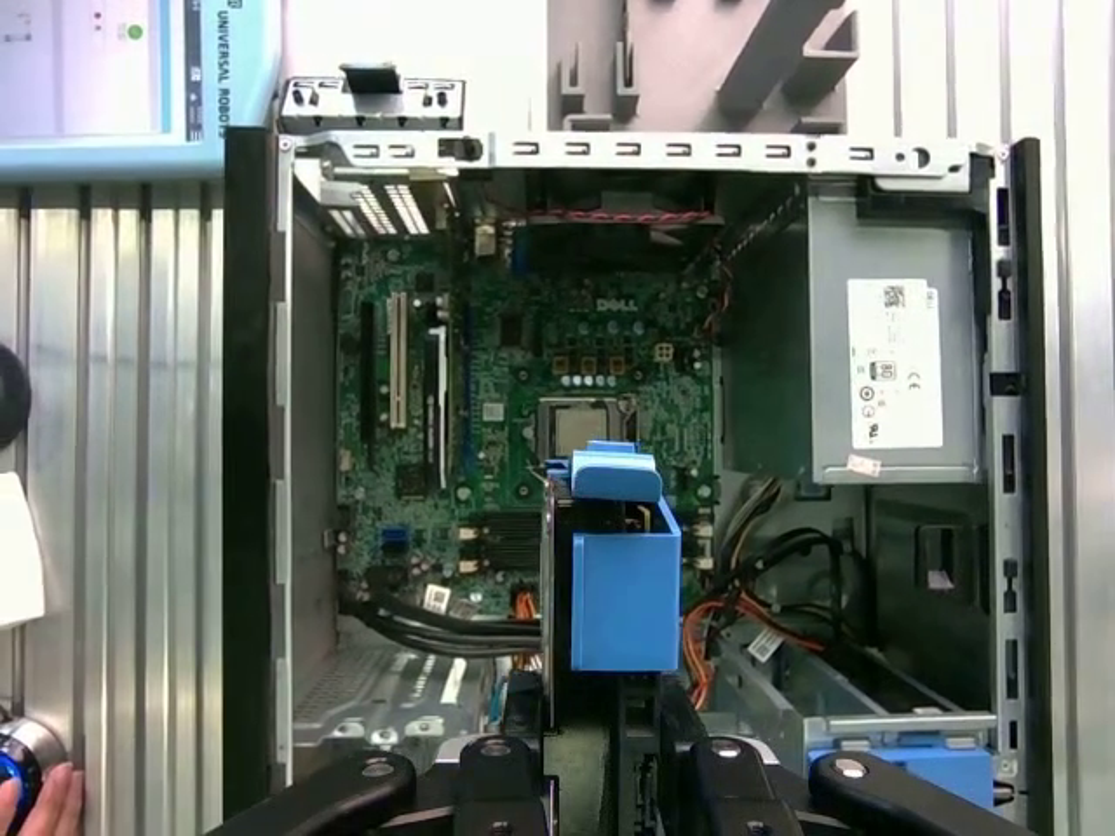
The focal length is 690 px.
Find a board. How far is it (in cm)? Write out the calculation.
Position in the image: (525, 385)
Edges: (339, 426), (714, 428)
Size in pixels = sqrt((714 - 339)**2 + (428 - 426)**2) = 375 px
True size ~ 24.4 cm
Depth = focal length * true size / size in pixels = 690 * 24.4 / 375 = 44.9 cm
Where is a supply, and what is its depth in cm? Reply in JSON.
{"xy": [889, 349], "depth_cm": 31.5}
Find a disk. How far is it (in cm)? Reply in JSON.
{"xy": [619, 584], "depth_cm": 12.1}
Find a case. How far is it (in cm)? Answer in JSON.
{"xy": [253, 438], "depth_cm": 28.7}
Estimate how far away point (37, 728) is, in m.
0.44
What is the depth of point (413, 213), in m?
0.40
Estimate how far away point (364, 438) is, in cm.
44.1
